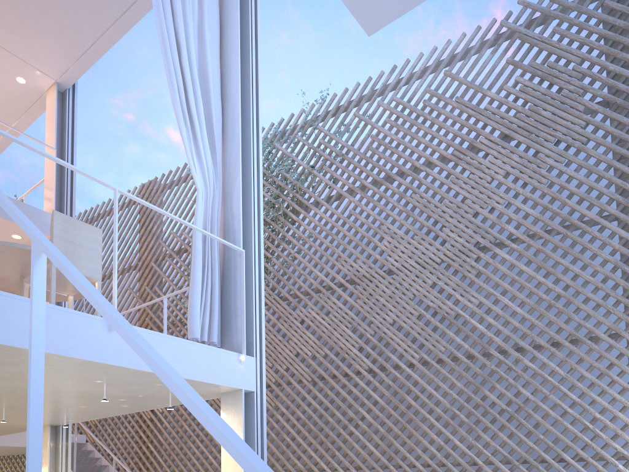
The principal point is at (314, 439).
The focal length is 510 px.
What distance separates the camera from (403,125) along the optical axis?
405 centimetres

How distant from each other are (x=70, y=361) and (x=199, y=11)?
2.00 meters

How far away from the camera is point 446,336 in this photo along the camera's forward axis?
4.93m

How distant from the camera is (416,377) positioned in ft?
12.4

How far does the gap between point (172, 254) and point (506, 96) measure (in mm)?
3300

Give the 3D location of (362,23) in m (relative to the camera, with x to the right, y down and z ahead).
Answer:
(0.33, -2.88, 3.50)

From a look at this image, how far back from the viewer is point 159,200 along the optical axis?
5473mm

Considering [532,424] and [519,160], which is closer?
[519,160]

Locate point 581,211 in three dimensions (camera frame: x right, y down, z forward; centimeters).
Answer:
(174, -148, 329)

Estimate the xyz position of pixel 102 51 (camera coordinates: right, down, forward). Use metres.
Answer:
(-1.44, -2.63, 3.43)

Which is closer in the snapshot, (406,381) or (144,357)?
(144,357)

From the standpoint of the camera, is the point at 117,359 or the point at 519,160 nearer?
the point at 117,359

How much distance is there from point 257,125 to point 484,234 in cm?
182

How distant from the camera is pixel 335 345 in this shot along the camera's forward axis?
4168 millimetres

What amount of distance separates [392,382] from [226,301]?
70.6 inches

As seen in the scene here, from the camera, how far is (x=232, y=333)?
2.40m

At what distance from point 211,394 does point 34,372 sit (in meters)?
1.82

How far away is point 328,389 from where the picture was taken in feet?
13.7

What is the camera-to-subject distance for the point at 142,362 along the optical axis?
1.92m

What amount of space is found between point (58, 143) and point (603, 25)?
388cm

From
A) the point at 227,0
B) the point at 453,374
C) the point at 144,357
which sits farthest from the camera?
the point at 453,374

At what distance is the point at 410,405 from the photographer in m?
3.87

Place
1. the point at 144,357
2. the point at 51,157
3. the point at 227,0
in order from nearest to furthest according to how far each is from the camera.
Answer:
the point at 144,357
the point at 51,157
the point at 227,0
